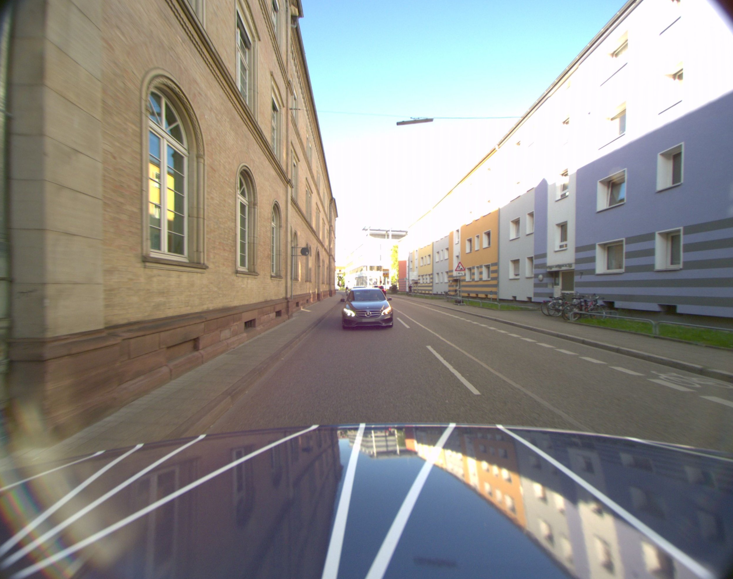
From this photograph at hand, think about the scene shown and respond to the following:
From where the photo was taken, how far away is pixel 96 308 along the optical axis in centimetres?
291

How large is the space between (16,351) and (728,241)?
14316mm

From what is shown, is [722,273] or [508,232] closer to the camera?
[722,273]

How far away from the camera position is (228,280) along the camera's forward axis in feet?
20.1

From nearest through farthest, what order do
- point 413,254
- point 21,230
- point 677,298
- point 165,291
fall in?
point 21,230 → point 165,291 → point 677,298 → point 413,254

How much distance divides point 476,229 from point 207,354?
948 inches

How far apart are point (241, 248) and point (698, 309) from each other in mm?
13864

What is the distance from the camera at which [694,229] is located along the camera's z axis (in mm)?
8395

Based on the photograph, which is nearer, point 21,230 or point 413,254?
point 21,230

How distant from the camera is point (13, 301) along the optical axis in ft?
7.27

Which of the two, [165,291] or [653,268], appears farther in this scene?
[653,268]

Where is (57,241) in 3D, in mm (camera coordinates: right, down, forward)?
(-2881, -449, 2443)

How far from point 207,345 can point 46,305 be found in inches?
112

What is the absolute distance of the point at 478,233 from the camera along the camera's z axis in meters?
23.7

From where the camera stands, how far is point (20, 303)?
2.22 meters

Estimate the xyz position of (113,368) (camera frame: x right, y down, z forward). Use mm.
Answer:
(-2931, 916, 3038)

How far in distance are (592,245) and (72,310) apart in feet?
53.6

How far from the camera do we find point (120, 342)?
10.5 feet

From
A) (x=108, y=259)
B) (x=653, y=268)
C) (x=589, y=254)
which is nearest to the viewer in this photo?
(x=108, y=259)

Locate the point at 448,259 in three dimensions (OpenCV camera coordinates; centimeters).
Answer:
(954, -342, 3111)

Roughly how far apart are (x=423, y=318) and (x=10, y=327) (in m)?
12.1

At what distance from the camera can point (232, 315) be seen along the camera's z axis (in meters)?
6.26

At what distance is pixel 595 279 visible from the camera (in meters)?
11.9
